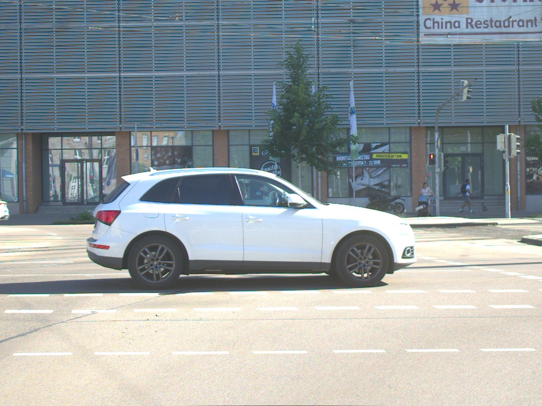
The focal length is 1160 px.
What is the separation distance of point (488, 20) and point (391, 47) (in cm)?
538

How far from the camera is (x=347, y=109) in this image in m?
62.4

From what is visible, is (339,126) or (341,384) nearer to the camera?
(341,384)

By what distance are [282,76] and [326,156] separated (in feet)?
30.3

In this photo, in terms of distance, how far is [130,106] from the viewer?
2481 inches

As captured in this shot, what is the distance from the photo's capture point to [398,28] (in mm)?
62218

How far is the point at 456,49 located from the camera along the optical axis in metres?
62.2

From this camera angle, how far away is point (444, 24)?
61968 millimetres

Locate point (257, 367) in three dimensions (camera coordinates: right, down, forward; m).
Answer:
(-0.11, 1.34, 9.48)

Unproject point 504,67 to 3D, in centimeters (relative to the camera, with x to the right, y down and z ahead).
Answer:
(1246, -720, 6197)

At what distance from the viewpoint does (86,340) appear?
1103 centimetres

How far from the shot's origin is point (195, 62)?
62662 millimetres

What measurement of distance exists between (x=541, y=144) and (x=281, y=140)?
12063mm

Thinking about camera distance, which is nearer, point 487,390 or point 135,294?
point 487,390

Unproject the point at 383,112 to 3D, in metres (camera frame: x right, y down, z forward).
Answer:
(6.04, -4.82, 62.30)

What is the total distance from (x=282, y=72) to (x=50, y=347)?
2071 inches

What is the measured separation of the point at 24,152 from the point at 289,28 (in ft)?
52.7

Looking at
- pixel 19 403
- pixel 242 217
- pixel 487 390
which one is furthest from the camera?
pixel 242 217

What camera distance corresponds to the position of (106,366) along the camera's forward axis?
9.42 m

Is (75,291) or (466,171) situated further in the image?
(466,171)

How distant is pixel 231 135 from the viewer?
63.1 m

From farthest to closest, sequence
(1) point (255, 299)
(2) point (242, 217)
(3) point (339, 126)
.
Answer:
(3) point (339, 126) → (2) point (242, 217) → (1) point (255, 299)

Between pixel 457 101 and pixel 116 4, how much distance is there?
19.2 metres
